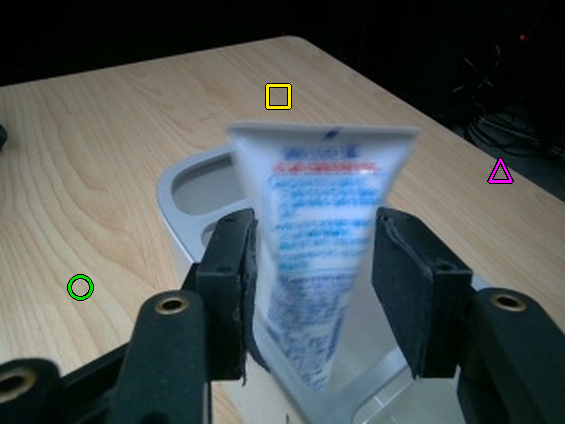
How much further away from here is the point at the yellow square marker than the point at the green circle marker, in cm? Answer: 19.5 cm
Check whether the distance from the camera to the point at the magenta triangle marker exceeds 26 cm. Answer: Yes
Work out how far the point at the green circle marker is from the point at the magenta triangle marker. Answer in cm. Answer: 37.5 cm
